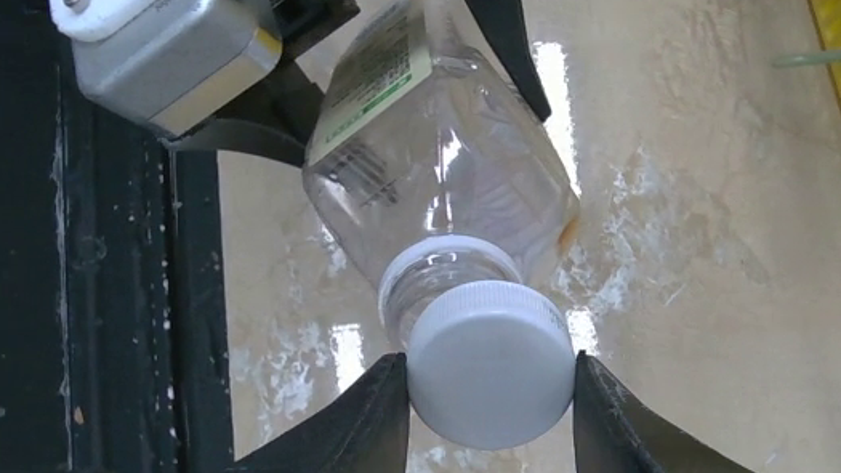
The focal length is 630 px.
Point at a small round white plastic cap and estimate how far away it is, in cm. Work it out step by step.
Pixel: (490, 355)
Edge pixels: (490, 281), (490, 449)
Size in the image = 449 - 281 = 168 px
Actual size ≈ 4.0 cm
Depth = focal length × actual size / size in the image = 630 × 4.0 / 168 = 15.0 cm
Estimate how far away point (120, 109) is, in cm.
14.8
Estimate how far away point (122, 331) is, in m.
0.385
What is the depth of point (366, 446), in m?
0.096
